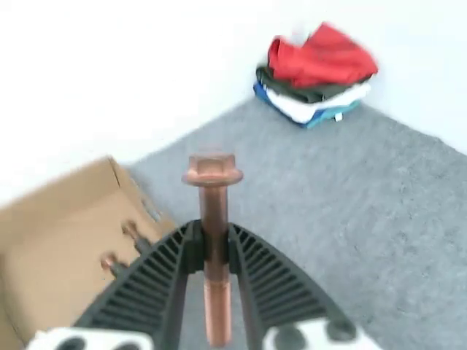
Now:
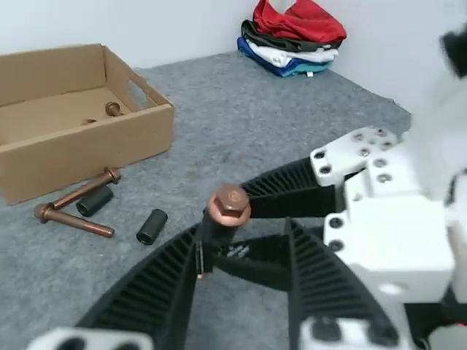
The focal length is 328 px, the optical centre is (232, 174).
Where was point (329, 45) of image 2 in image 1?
[358, 83]
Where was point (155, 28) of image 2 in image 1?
[162, 110]
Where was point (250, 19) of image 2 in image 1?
[265, 64]
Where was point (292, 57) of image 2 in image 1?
[316, 109]
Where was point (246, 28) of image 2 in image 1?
[262, 75]
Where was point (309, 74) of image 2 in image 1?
[338, 118]
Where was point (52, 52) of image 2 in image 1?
[57, 184]
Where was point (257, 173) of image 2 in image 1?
hidden
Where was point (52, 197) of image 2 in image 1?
out of view
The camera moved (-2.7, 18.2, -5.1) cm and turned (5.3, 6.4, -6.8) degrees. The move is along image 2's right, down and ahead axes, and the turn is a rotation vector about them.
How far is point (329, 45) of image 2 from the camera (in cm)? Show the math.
Match in image 1: (358, 83)
Lens distortion: small
With the camera's turn undone = (358, 83) rotated by (-5.3, -6.4, 6.8) degrees = (323, 130)
Shift in y = 130 − 45 = 85 px
Pixels from centre = 130 − 174 = -44 px
Depth = (focal length × move down − pixels from centre × move ahead) ÷ shift = (328 × 18.2 − (-44) × (-5.1)) ÷ 85 = (5969.6 − 224.4) ÷ 85 = 5745.2 ÷ 85 = 67.6 cm
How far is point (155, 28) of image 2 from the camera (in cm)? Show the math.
Match in image 1: (162, 110)
Lens distortion: small
With the camera's turn undone = (162, 110) rotated by (-5.3, -6.4, 6.8) degrees = (131, 129)
Shift in y = 129 − 28 = 101 px
Pixels from centre = 129 − 174 = -45 px
Depth = (focal length × move down − pixels from centre × move ahead) ÷ shift = (328 × 18.2 − (-45) × (-5.1)) ÷ 101 = (5969.6 − 229.5) ÷ 101 = 5740.1 ÷ 101 = 56.8 cm
